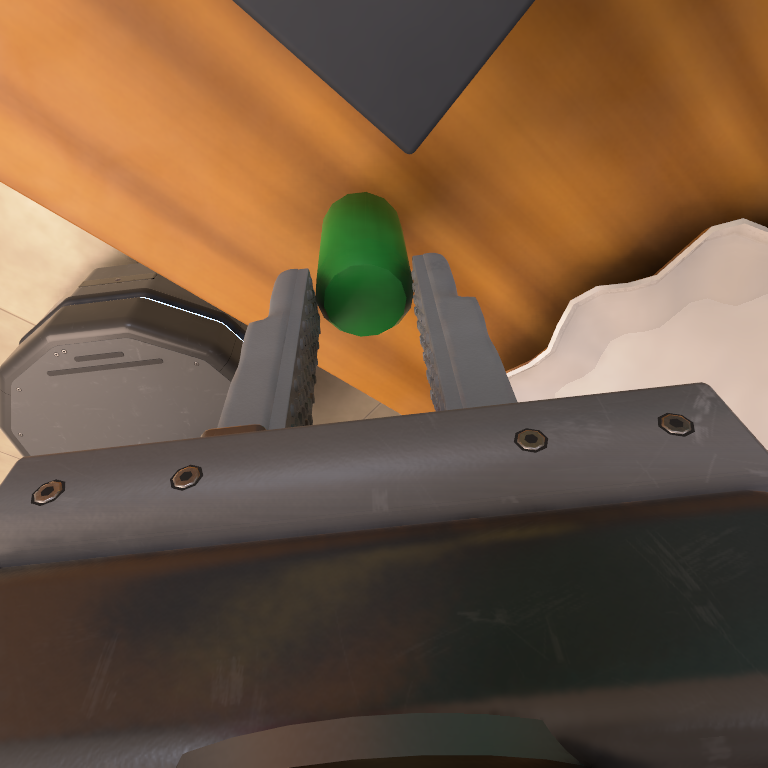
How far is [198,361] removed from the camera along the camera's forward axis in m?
0.843

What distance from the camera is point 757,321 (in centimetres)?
25.7

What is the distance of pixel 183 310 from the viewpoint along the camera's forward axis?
2.861 feet

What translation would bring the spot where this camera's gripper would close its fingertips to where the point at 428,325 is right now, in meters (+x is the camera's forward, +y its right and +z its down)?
(-0.038, 0.017, 0.016)

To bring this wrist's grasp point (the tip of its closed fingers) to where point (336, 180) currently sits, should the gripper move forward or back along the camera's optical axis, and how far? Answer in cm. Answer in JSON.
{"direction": "forward", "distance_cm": 4.6}

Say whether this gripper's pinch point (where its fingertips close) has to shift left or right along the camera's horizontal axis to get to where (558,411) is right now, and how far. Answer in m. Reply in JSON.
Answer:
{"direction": "right", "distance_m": 0.033}

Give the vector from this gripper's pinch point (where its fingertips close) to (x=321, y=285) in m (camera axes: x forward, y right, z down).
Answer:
(-0.006, -0.013, 0.000)

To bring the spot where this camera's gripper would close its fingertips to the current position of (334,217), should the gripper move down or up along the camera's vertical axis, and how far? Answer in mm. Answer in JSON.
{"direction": "up", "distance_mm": 29}

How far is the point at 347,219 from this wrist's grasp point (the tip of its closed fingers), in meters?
0.028

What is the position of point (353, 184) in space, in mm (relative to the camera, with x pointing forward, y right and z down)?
(208, -13, -83)

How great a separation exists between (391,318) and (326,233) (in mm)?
42

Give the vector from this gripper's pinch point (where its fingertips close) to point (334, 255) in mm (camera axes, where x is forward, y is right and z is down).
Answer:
(-7, -9, -9)

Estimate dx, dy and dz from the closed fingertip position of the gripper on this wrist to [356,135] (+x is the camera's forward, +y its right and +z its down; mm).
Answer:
(35, -4, -67)

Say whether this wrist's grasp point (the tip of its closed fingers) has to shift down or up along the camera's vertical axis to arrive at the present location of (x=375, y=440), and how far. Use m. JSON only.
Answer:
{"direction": "down", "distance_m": 0.039}

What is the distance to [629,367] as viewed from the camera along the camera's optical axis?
0.890 ft

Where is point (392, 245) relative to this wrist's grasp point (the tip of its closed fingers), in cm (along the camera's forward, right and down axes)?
(-0.2, 0.9, -1.4)

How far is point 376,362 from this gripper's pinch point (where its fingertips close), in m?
0.107

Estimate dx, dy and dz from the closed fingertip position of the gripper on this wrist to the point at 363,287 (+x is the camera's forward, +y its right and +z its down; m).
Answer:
(-0.008, 0.000, 0.001)

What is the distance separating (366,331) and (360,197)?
57mm

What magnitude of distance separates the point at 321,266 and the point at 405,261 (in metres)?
0.027
